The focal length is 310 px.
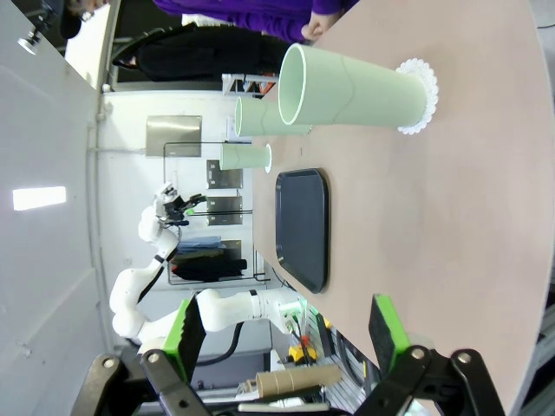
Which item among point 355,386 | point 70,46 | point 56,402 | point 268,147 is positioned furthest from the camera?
point 70,46

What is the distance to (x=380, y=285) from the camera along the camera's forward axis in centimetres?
44.1

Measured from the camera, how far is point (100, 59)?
11.525 ft

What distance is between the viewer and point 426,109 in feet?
1.073

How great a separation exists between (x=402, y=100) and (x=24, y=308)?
2885mm

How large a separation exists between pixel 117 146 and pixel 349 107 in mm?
4525

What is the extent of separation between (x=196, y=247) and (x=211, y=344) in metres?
1.463

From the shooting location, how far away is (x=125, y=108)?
157.71 inches

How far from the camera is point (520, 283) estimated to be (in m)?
0.216

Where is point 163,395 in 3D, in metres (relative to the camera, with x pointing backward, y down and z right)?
(-0.079, 0.054, -0.036)

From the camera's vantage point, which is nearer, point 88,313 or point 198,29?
point 198,29

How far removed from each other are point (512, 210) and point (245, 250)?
4415 millimetres

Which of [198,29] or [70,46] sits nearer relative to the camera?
[198,29]

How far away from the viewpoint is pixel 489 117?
24.2 cm

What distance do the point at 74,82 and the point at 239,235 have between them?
10.057 feet

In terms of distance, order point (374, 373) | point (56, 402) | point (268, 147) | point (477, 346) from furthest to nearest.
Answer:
point (56, 402) > point (268, 147) > point (374, 373) > point (477, 346)

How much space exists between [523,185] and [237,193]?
440.8cm

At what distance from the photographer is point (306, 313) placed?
1.105 meters

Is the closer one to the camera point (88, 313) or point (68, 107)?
point (68, 107)

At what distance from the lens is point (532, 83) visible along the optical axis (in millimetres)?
188

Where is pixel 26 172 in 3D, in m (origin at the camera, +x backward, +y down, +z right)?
(-2.061, -0.376, -2.205)

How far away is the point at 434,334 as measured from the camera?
12.84 inches

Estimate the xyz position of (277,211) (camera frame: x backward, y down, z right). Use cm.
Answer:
(-90.9, -1.3, -1.2)
